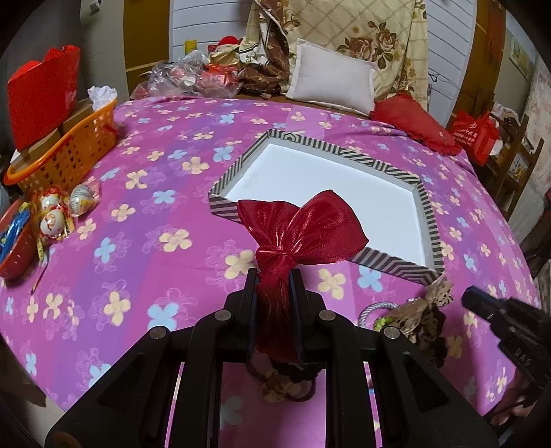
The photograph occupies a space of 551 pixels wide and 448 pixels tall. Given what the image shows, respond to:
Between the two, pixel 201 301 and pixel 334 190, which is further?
pixel 334 190

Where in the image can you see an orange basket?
(69, 151)

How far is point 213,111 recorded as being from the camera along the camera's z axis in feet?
1.766

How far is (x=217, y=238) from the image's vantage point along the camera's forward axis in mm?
257

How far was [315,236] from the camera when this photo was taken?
0.398ft

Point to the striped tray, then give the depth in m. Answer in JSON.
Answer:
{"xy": [428, 221], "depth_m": 0.283}

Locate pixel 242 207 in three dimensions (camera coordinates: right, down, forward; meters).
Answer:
(-0.019, -0.012, 0.136)

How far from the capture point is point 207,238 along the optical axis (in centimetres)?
25.5

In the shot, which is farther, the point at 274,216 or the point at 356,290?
the point at 356,290

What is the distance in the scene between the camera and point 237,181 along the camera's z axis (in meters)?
0.323

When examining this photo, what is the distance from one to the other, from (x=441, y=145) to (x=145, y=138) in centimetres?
97.6

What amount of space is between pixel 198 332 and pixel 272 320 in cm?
4.5

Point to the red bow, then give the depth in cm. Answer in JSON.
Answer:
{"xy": [303, 228], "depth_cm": 12.3}

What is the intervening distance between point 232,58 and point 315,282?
103.5cm

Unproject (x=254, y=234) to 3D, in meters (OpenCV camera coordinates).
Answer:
(-0.011, 0.005, 0.127)

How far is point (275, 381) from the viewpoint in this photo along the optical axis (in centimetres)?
15.4

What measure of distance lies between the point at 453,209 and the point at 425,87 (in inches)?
32.31

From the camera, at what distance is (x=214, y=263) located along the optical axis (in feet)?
0.767

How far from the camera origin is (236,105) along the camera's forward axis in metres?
0.586

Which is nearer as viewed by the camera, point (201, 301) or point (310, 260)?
point (310, 260)
